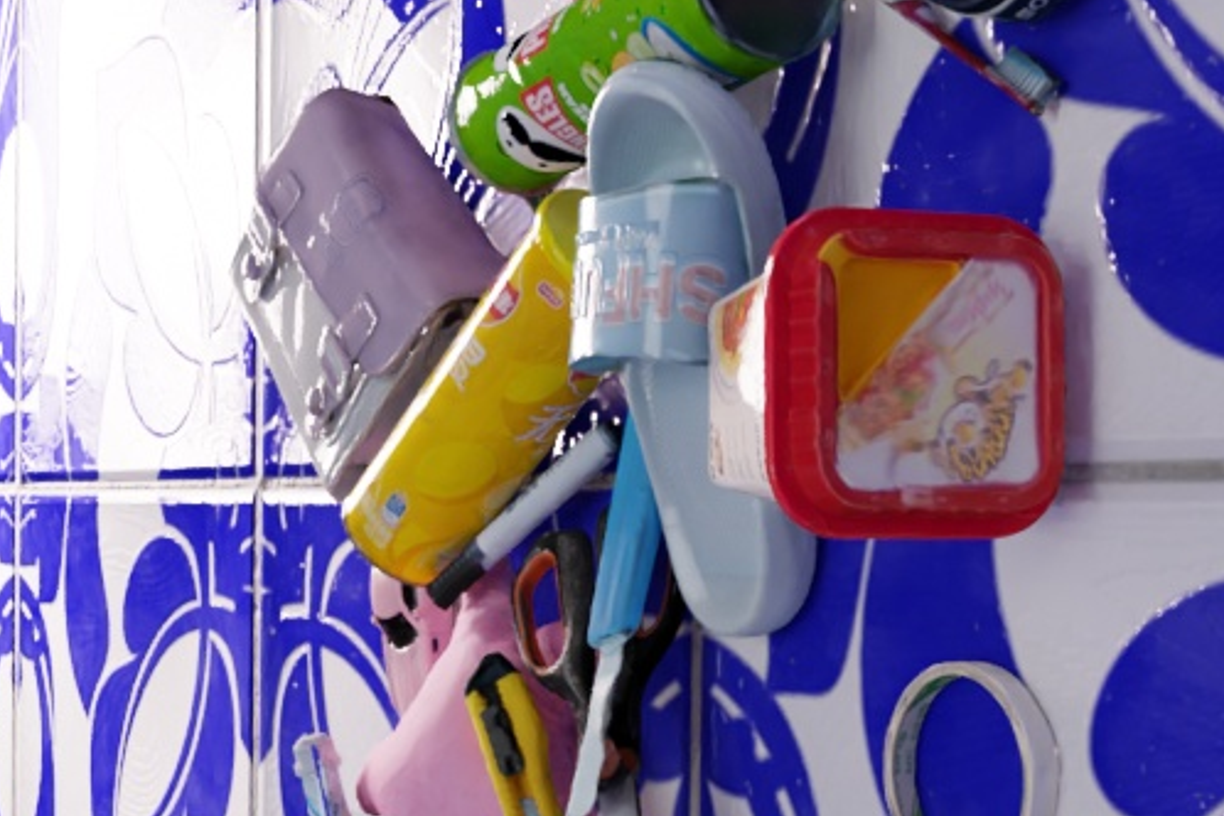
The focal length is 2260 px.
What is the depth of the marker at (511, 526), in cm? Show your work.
Opposite edges: (431, 599), (617, 430)
Actual size across the view ≈ 12.1 cm
Size in pixels = sqrt((617 - 431)^2 + (599 - 430)^2) = 251 px
Depth = focal length * actual size / size in pixels = 2260 * 12.1 / 251 = 108.9 cm
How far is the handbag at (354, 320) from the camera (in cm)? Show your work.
Opposite edges: (346, 89), (335, 499)
Actual size across the view ≈ 21.8 cm
Size in pixels = sqrt((346 - 335)^2 + (499 - 89)^2) = 410 px
Depth = focal length * actual size / size in pixels = 2260 * 21.8 / 410 = 120.2 cm
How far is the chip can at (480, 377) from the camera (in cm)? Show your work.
Opposite edges: (583, 193), (354, 544)
Actual size across the view ≈ 20.0 cm
Size in pixels = sqrt((583 - 354)^2 + (544 - 193)^2) = 419 px
Depth = focal length * actual size / size in pixels = 2260 * 20.0 / 419 = 107.9 cm
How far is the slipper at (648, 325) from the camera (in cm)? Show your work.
Opposite edges: (662, 63), (714, 635)
Actual size across the view ≈ 23.8 cm
Size in pixels = sqrt((714 - 662)^2 + (635 - 63)^2) = 574 px
Depth = focal length * actual size / size in pixels = 2260 * 23.8 / 574 = 93.7 cm
